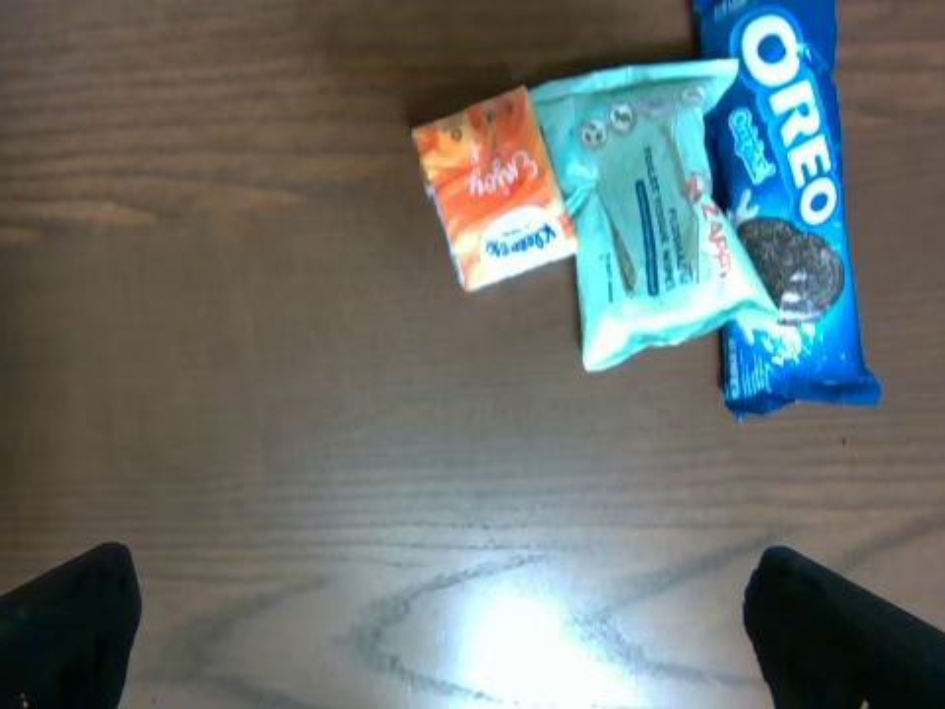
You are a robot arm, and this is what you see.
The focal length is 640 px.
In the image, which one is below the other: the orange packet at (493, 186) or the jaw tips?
The jaw tips appear below the orange packet at (493, 186) in the image.

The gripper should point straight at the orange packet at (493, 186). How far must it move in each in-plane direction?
The horizontal and vertical correction to target the orange packet at (493, 186) is 0.9 inches to the right and 0.7 inches up.

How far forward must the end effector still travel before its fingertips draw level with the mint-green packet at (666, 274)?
Moving straight along its axis, the tool tip reaches the level of the mint-green packet at (666, 274) after 6.9 inches.

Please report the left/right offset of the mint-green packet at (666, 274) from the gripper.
Measured sideways from the fingers, the position of the mint-green packet at (666, 274) is 3.6 inches to the right.

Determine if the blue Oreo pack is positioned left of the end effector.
no

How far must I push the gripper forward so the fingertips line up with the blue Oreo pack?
Moving straight along its axis, the tool tip reaches the level of the blue Oreo pack after 6.6 inches.

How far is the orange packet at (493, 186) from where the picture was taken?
Relative to the camera, the orange packet at (493, 186) sits at a depth of 10.7 inches.

